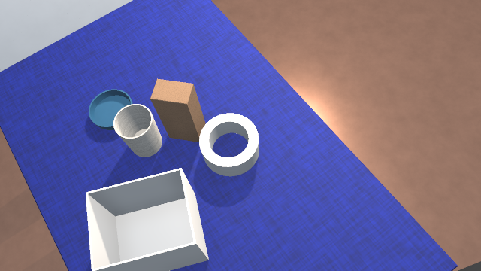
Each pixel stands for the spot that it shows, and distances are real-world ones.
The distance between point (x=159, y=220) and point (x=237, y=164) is 18 centimetres.
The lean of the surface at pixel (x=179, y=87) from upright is 90°.
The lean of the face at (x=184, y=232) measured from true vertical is 90°.
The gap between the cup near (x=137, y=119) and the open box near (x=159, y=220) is 10 centimetres.
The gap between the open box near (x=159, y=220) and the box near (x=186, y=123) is 11 centimetres.
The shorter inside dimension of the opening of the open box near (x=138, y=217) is 12 centimetres.
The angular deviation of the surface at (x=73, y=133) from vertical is 90°.
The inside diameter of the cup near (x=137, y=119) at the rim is 7 centimetres.
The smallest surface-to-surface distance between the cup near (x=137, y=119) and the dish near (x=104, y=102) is 3 centimetres.
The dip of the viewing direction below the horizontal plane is 63°.
